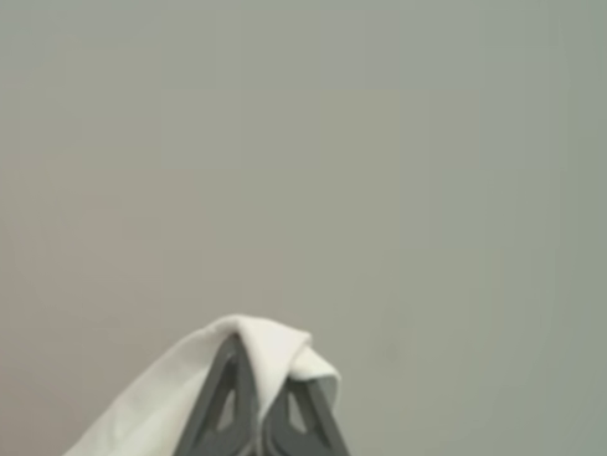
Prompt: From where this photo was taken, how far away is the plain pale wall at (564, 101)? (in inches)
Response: 11.5 in

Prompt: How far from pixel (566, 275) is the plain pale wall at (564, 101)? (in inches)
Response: 3.1 in

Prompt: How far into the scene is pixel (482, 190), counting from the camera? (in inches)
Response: 11.8 in

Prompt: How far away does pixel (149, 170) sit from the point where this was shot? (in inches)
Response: 13.0 in

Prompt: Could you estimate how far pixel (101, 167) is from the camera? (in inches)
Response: 13.1 in

